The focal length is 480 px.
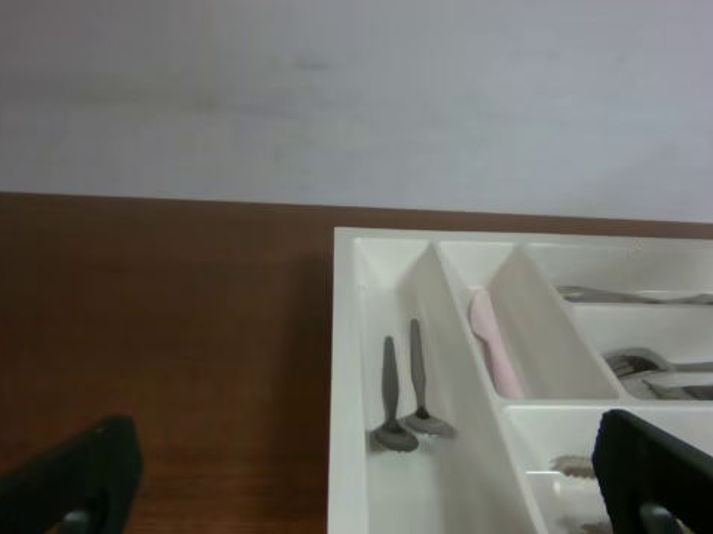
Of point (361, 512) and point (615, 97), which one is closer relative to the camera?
point (361, 512)

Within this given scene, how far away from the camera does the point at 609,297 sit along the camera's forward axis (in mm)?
434

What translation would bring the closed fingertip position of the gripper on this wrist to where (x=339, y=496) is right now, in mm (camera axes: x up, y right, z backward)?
(-66, -9, -113)

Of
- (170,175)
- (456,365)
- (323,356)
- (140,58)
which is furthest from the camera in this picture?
(170,175)

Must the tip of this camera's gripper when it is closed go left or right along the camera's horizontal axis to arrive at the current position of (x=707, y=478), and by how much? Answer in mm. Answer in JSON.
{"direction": "right", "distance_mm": 47}

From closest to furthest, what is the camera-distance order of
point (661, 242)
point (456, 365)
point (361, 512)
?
point (361, 512), point (456, 365), point (661, 242)

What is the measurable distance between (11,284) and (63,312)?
0.243 ft

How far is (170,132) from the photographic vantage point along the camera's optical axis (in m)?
0.572

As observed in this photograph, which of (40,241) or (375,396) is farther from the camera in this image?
(40,241)

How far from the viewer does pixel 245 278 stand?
18.07 inches

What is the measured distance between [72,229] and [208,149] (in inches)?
6.83

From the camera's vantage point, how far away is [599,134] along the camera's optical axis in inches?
22.69

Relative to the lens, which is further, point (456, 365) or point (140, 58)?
point (140, 58)

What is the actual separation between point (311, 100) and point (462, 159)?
0.640ft

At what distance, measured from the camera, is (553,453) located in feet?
0.919

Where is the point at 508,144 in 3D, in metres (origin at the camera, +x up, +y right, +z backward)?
(0.149, 0.186, -0.583)

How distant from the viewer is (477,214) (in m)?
0.620

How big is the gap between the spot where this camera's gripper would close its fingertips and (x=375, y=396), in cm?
24.5

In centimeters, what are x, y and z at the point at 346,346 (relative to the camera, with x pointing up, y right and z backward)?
(-4.9, -0.6, -29.9)

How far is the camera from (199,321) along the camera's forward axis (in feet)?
1.310

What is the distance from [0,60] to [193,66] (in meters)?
0.209

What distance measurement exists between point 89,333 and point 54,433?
0.325ft

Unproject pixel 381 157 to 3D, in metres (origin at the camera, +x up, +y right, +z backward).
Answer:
(0.133, 0.030, -0.590)

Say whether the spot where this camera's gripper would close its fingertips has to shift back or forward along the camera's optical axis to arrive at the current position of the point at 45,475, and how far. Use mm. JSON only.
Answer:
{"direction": "back", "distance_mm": 25}

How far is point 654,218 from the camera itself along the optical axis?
63.1cm

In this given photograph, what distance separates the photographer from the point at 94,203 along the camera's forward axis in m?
0.585

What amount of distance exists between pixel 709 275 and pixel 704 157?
219 mm
